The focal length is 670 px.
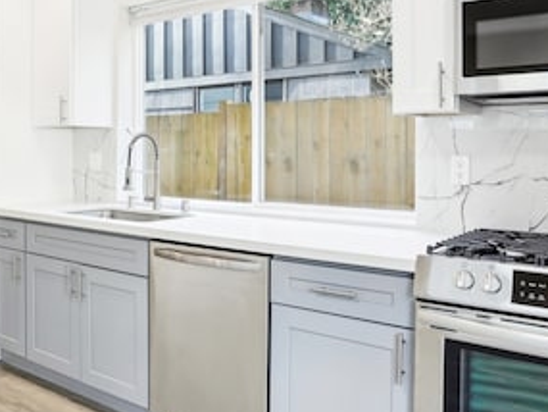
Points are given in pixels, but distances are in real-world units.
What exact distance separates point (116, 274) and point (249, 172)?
3.25 ft

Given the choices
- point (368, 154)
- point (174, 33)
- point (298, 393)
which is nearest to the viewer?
point (298, 393)

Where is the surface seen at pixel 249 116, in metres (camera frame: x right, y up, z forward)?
(-0.14, 0.49, 3.61)

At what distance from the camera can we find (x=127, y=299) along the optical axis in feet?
9.66

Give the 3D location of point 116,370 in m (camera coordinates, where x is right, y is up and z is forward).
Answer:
(-0.72, -0.75, 3.02)

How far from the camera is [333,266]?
2315mm

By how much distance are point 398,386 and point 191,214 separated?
161cm

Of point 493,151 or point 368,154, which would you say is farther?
point 368,154

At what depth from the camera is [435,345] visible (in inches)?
82.2

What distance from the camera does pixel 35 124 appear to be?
12.8 feet

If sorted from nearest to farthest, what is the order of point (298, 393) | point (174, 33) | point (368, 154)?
point (298, 393) → point (368, 154) → point (174, 33)

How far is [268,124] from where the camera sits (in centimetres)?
353

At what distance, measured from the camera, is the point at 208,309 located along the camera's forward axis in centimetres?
265

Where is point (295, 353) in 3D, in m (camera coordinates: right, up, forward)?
(0.06, -0.52, 2.43)

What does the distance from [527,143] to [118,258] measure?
1.73 meters

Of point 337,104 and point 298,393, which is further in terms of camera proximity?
point 337,104

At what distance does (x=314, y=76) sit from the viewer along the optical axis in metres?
3.33

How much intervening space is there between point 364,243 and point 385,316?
32 cm

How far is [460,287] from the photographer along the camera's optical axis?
202cm

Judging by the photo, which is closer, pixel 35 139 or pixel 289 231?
pixel 289 231

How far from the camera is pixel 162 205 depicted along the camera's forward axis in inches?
150

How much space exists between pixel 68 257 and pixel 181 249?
2.60ft

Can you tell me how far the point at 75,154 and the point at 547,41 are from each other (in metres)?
2.98
